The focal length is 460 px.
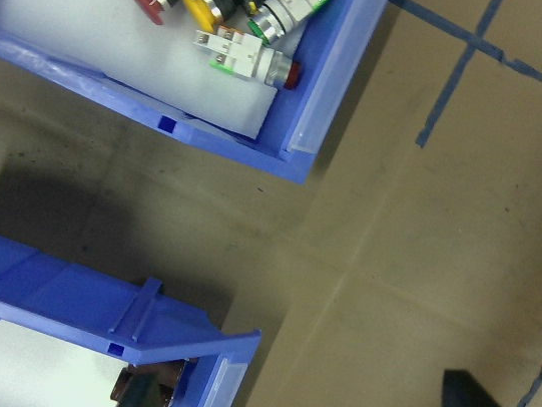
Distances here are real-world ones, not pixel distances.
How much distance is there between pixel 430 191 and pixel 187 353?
261mm

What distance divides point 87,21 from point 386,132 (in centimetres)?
27.5

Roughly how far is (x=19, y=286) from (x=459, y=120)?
389mm

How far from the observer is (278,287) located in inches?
17.52

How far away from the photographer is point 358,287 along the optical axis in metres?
0.448

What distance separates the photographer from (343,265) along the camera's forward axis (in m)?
0.443

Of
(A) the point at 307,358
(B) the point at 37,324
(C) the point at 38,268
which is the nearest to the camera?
(B) the point at 37,324

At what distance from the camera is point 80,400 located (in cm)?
44.0

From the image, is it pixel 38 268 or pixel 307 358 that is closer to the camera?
pixel 38 268

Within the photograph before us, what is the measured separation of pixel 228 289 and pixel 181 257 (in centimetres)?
5.5

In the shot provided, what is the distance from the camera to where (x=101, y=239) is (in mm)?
430

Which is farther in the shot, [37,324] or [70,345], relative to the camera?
[70,345]

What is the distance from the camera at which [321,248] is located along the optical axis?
17.30 inches

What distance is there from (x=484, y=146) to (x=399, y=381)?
0.245m

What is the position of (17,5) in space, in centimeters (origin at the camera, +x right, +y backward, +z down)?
(-21.0, -38.3, -16.4)

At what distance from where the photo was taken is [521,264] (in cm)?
45.1

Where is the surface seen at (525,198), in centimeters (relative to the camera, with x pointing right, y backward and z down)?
(23.9, -43.8, -0.4)

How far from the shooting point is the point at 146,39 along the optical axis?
39.6 cm

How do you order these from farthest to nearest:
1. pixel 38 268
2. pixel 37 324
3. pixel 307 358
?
pixel 307 358 > pixel 38 268 > pixel 37 324

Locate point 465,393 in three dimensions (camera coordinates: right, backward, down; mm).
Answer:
(54, -129, 53)

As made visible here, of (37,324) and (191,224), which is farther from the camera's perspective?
(191,224)

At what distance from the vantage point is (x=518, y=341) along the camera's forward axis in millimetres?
466

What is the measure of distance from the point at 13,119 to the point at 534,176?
1.563 feet
